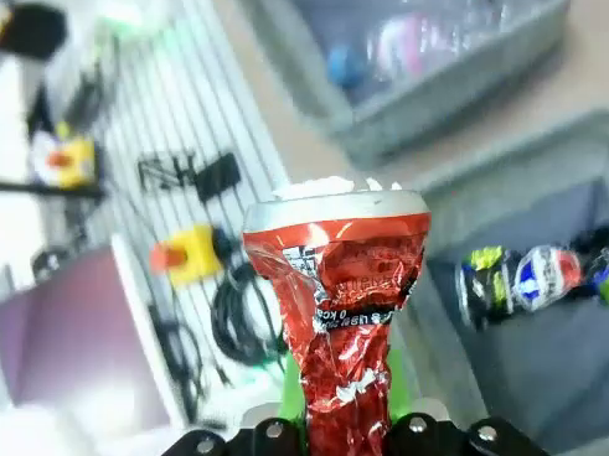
1. Tell me whether the spot at pixel column 507, row 441 is closer to the camera than the spot at pixel column 263, row 326.
yes
2. Give the depth of the spot at pixel column 29, row 279 relative to the camera.
I'd say 75.6 centimeters.
3. How far is the spot at pixel column 216, row 268 from me, looking through this camera?
Its depth is about 60.3 centimeters.
4. What's the z-distance of the spot at pixel column 552, row 342 from the camera?
About 30.8 centimeters.
5. Along the viewing direction, how far away is the spot at pixel column 300, row 56?
I'd estimate 40.0 centimeters.
6. Give me the range from the camera to the spot at pixel column 469, row 20.
34.6 centimeters.
